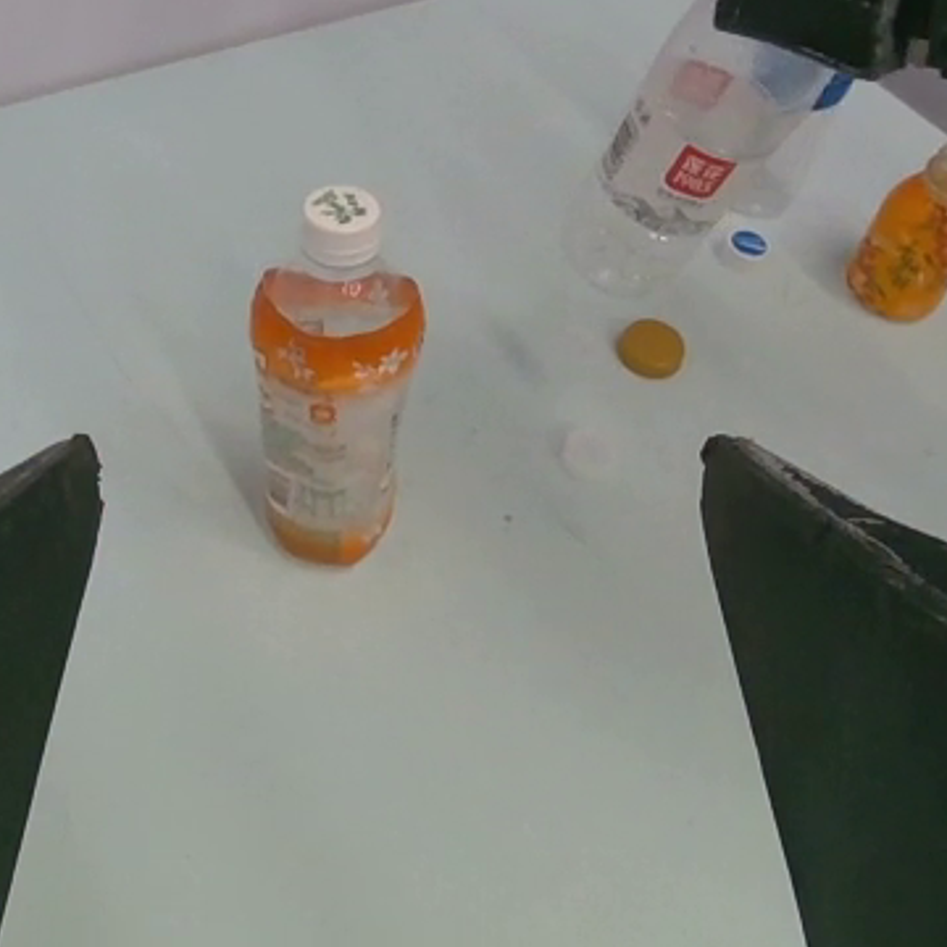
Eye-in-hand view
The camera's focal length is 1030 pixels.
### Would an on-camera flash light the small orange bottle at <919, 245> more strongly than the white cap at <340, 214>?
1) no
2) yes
1)

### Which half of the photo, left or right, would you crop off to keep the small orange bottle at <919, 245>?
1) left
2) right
1)

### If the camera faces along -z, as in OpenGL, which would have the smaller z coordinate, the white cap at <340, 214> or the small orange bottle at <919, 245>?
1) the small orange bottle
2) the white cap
1)

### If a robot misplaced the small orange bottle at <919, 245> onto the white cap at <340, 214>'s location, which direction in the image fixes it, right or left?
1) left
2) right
2)

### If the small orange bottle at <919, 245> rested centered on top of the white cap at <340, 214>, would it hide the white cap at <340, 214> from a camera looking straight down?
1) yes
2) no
1)

